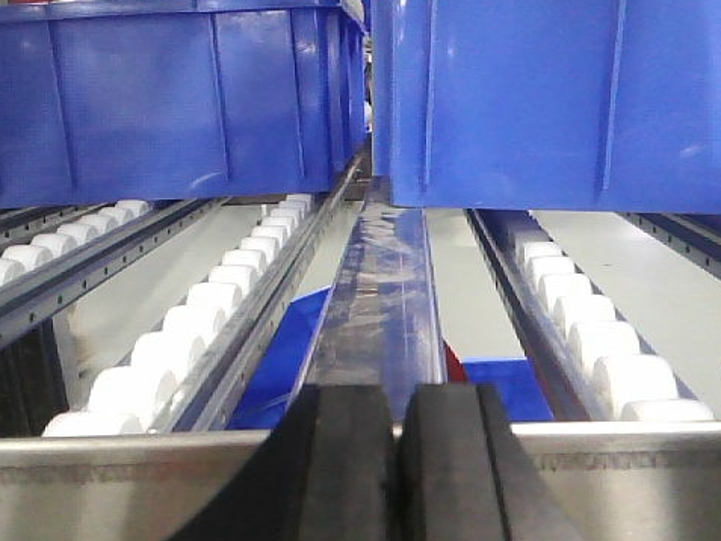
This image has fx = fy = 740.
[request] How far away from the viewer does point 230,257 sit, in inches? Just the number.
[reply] 17.4
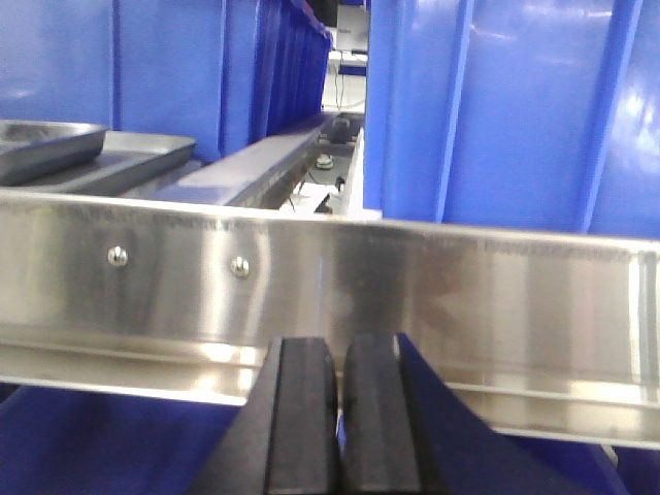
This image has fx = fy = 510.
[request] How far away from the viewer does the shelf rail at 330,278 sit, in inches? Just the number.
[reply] 8.9
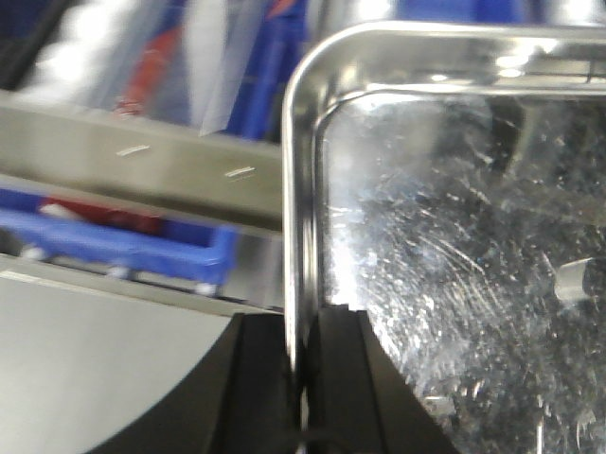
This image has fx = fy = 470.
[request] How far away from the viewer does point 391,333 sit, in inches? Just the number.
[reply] 5.3
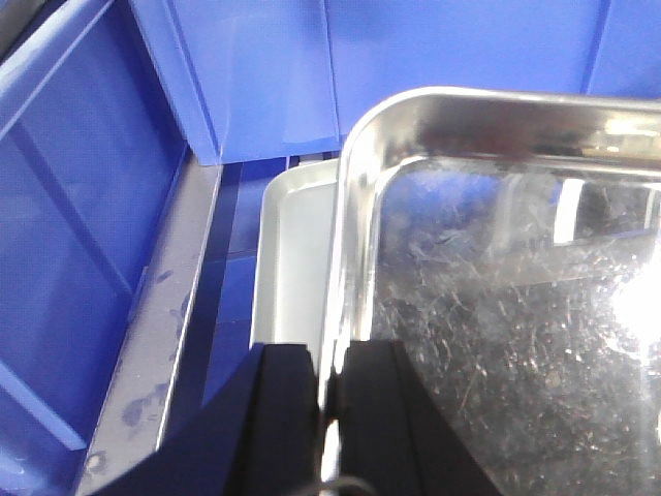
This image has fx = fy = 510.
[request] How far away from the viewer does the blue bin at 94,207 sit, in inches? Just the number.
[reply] 11.7
